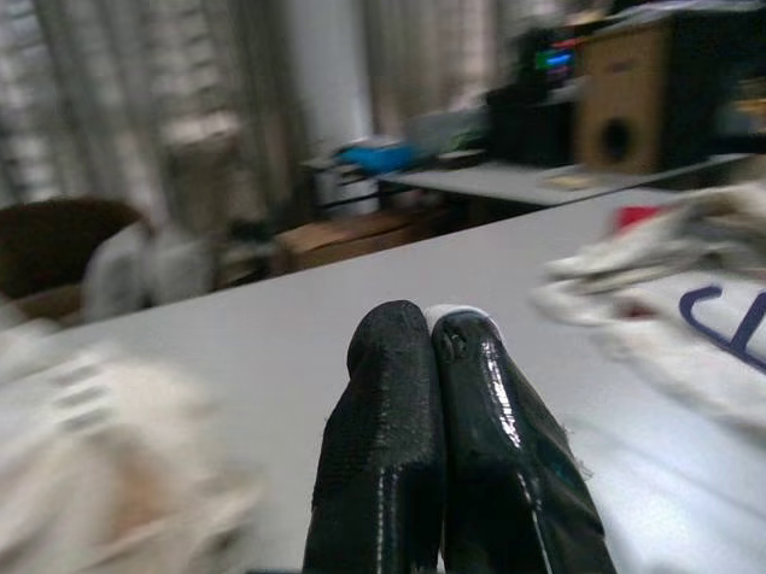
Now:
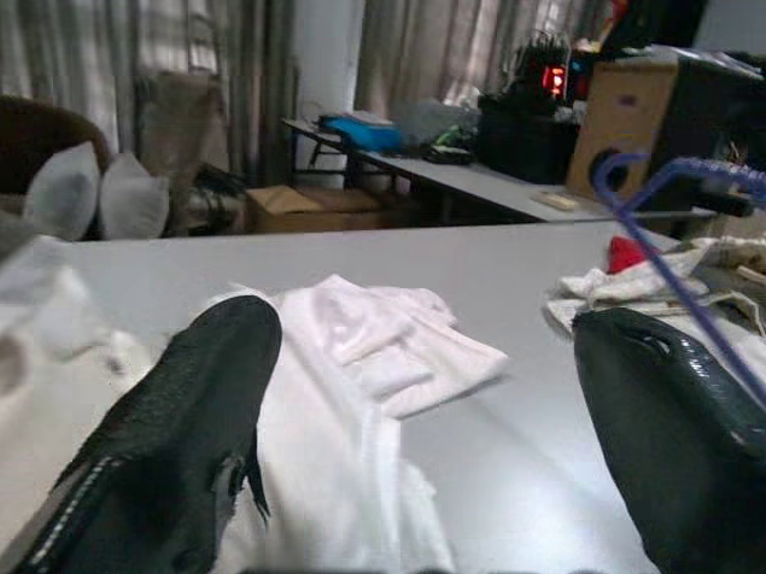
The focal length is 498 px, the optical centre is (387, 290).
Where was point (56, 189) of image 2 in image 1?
[108, 273]
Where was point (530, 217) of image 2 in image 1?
[538, 205]
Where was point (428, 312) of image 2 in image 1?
hidden
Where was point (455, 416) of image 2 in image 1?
hidden
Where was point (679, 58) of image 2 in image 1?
[665, 12]
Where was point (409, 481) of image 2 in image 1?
hidden
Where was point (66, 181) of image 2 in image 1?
[115, 263]
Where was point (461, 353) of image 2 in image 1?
hidden
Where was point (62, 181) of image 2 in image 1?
[111, 264]
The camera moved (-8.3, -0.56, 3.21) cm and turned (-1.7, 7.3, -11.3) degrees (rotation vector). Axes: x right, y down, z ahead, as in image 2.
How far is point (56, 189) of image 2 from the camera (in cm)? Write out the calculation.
Match in image 1: (108, 273)
Lens distortion: small
Corrected for the turn = (108, 273) rotated by (1.7, -7.3, 11.3) degrees = (28, 190)
Parallax in x = 28 − 56 = -28 px
Pixels from centre = 28 − 387 = -359 px
Depth = (focal length × move right − pixels from centre × move ahead) / parallax = (498 × (-8.3) − (-359) × 3.21) / (-28) = (-4133.4 − (-1152.39)) / (-28) = -2981.01 / (-28) = 106.5 cm
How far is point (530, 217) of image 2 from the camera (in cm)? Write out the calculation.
Match in image 1: (538, 205)
Lens distortion: small
Corrected for the turn = (538, 205) rotated by (1.7, -7.3, 11.3) degrees = (486, 217)
Parallax in x = 486 − 530 = -44 px
Pixels from centre = 486 − 387 = 99 px
Depth = (focal length × move right − pixels from centre × move ahead) / parallax = (498 × (-8.3) − 99 × 3.21) / (-44) = (-4133.4 − 317.79) / (-44) = -4451.19 / (-44) = 101.2 cm
